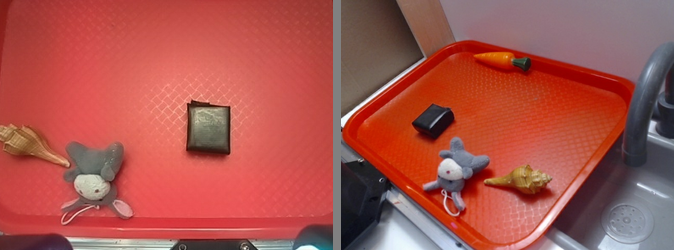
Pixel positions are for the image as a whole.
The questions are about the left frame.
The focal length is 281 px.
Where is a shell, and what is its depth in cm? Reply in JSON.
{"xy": [26, 140], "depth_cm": 28.5}
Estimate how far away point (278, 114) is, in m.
0.299
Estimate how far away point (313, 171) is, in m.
0.292
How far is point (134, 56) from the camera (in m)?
0.313
